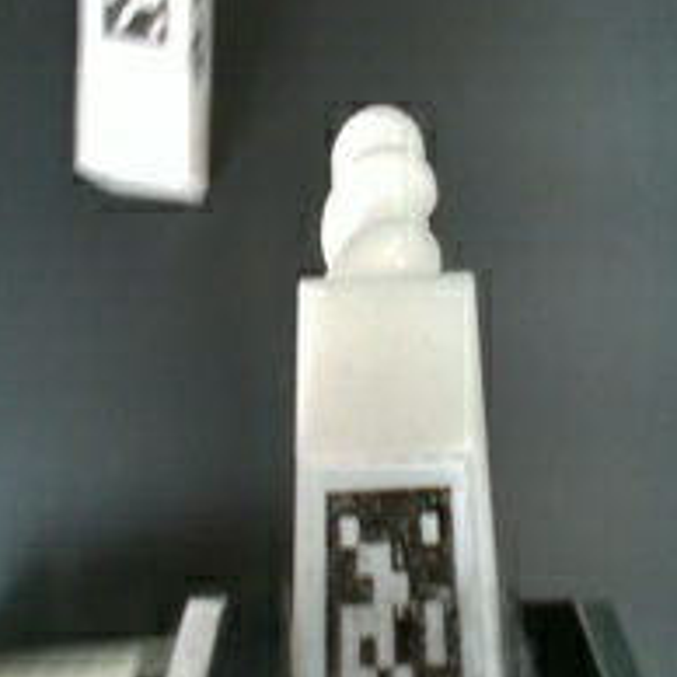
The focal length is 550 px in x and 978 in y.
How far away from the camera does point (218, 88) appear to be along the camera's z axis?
197 mm

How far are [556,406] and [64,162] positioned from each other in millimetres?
184

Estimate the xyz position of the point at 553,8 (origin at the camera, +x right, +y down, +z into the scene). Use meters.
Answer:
(0.079, -0.068, 0.201)

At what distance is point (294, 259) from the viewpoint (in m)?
0.20

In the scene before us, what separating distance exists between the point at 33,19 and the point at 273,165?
0.09 metres

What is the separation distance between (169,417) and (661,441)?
7.27 inches

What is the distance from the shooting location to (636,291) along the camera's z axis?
206 mm

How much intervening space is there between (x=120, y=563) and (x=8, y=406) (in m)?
0.05

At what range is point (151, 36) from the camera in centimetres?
16.6

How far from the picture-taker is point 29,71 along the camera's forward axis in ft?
0.64

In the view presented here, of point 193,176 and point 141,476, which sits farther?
point 141,476

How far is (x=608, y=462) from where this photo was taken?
0.682 feet

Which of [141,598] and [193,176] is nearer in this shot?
[193,176]

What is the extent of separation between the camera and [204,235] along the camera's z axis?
7.78 inches

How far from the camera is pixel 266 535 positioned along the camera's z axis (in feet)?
0.66

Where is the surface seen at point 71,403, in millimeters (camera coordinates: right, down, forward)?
(-93, 13, 197)

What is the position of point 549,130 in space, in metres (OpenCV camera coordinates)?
(0.078, -0.043, 0.203)

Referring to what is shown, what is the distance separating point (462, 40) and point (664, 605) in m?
0.14

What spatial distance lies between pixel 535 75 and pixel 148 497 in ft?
0.54

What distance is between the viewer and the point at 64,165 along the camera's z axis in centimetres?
19.5
